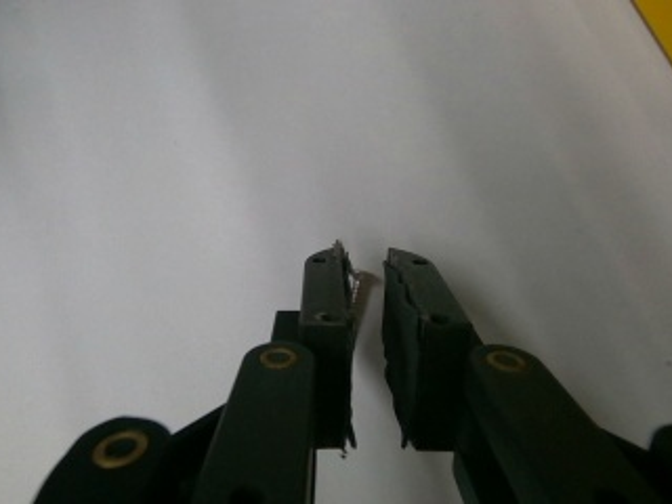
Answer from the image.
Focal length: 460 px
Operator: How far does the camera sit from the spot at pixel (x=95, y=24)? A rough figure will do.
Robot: Around 16 centimetres.
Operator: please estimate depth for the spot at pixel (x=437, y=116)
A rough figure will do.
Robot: 13 centimetres, roughly.
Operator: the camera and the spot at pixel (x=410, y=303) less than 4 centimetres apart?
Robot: No.
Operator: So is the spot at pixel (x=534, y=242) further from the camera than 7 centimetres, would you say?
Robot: Yes.
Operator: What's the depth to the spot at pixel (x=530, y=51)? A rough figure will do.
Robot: It's about 13 centimetres away.
